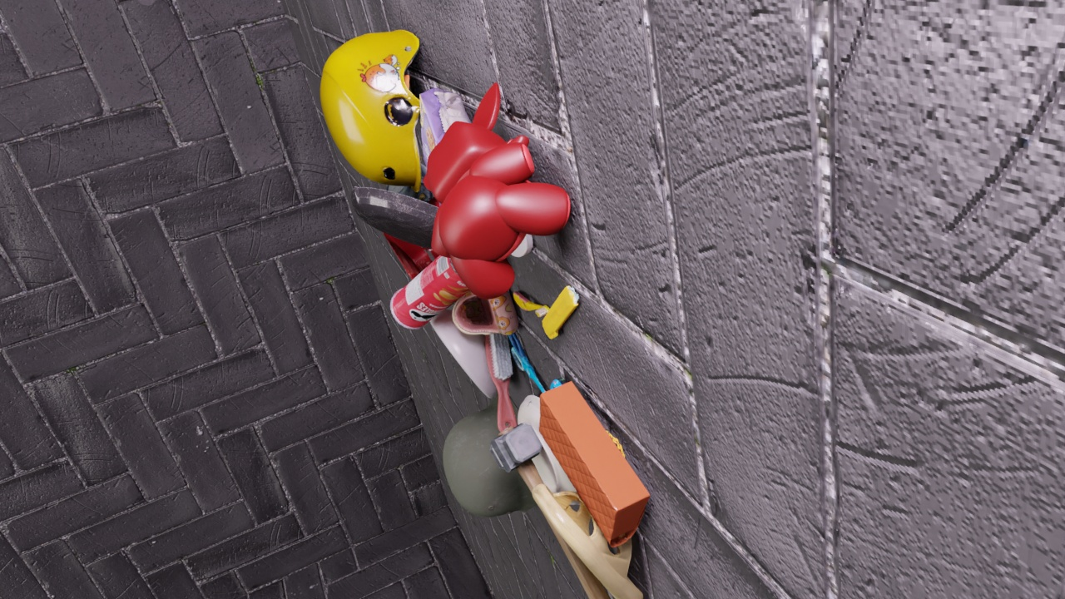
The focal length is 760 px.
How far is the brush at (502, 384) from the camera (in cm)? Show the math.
Edge pixels: (493, 334), (505, 433)
Actual size across the line of sight ≈ 15.9 cm
Size in the image = √((505 - 493)² + (433 - 334)²) = 100 px
Distance = focal length · actual size / size in the image = 760 · 15.9 / 100 = 120.8 cm
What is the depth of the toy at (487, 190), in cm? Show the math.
Edge pixels: (497, 84), (481, 297)
Actual size across the line of sight ≈ 23.2 cm
Size in the image = √((497 - 481)² + (297 - 84)²) = 214 px
Distance = focal length · actual size / size in the image = 760 · 23.2 / 214 = 82.4 cm
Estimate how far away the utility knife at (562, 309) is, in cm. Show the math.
Edge pixels: (574, 289), (545, 334)
Actual size across the line of sight ≈ 6.4 cm
Size in the image = √((574 - 545)² + (334 - 289)²) = 54 px
Distance = focal length · actual size / size in the image = 760 · 6.4 / 54 = 90.1 cm
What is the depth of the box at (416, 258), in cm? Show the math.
Edge pixels: (409, 196), (421, 323)
Actual size across the line of sight ≈ 22.1 cm
Size in the image = √((421 - 409)² + (323 - 196)²) = 128 px
Distance = focal length · actual size / size in the image = 760 · 22.1 / 128 = 131.2 cm
